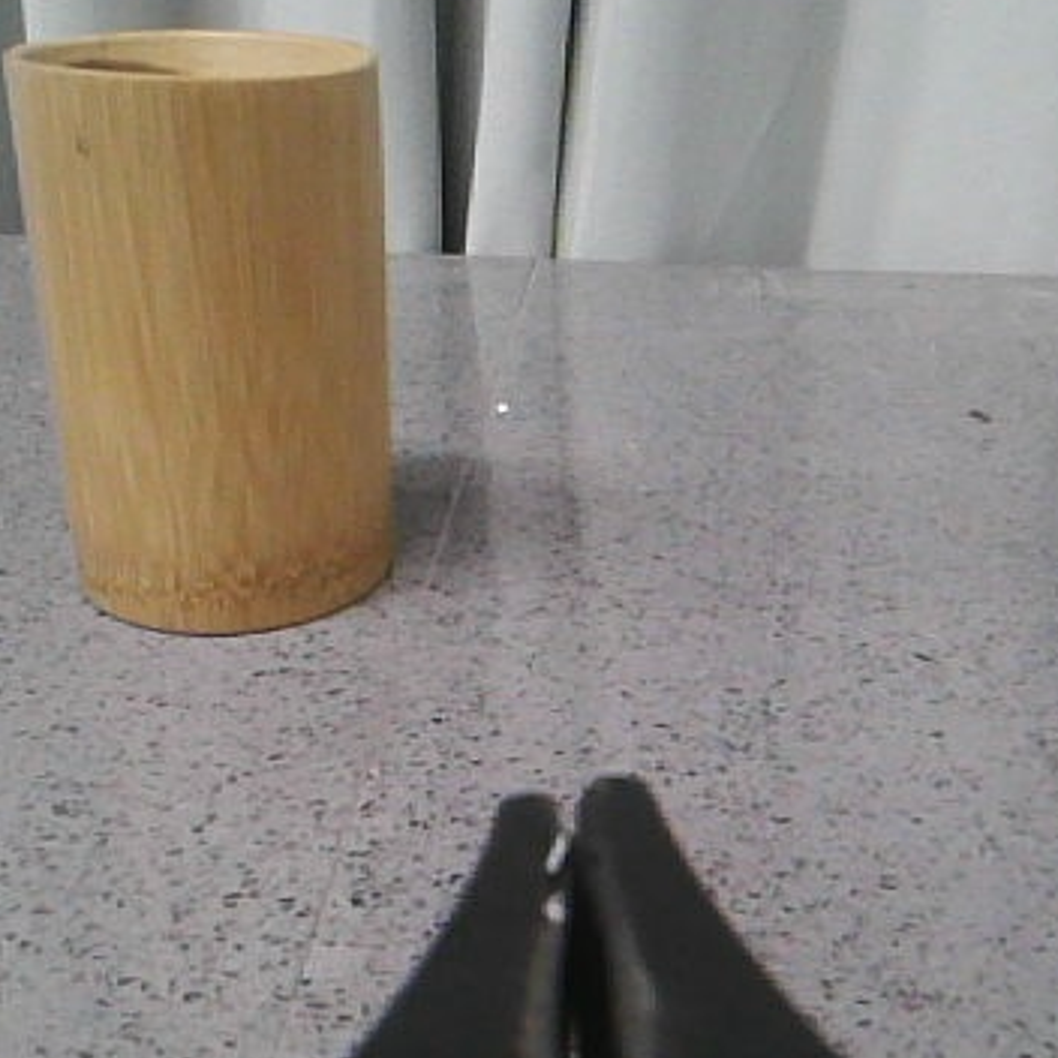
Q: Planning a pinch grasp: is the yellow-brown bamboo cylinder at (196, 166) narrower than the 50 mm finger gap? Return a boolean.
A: False
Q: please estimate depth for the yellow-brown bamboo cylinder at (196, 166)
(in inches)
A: 11.8 in.
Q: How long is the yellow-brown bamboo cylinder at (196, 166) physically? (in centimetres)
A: 14.6 cm.
